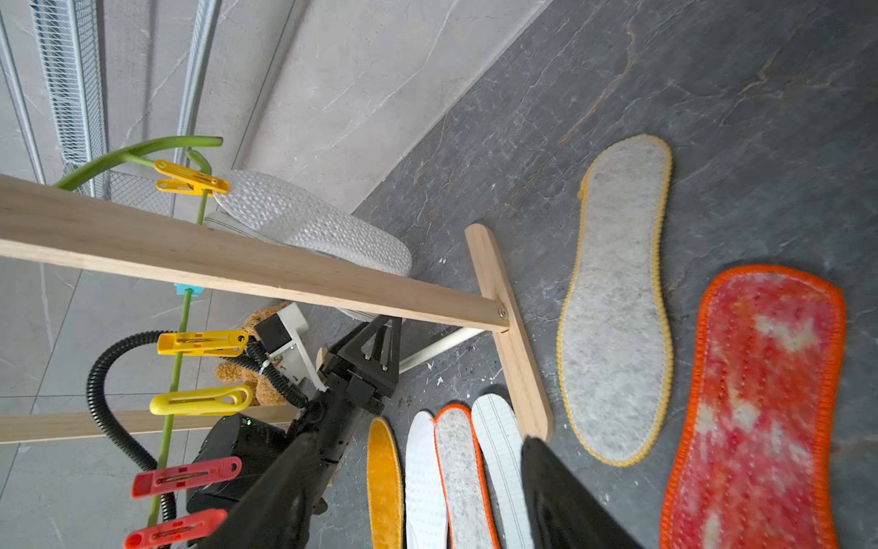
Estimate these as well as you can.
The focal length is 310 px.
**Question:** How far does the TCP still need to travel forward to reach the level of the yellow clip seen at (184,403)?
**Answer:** roughly 7.9 centimetres

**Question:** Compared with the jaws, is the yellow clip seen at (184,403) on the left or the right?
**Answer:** left

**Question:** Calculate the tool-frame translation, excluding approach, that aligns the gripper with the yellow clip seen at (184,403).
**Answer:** 15.4 centimetres to the left, 6.9 centimetres down

